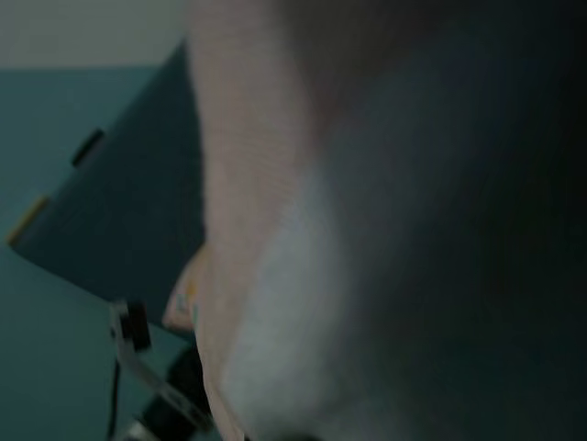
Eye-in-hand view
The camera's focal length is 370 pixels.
> From the camera, how far is the spot at pixel column 325, row 212? Round it.
6 cm.
> Say the depth of the spot at pixel column 294, row 211. Round it.
7 cm.
> depth of the spot at pixel column 341, row 163
Round it.
6 cm.
> How far does the camera sit from the spot at pixel column 271, row 21? Round it.
7 cm.
> How far apart are the spot at pixel column 325, row 212 and the spot at pixel column 271, row 21 in real space, point to point? Round it.
4 cm.
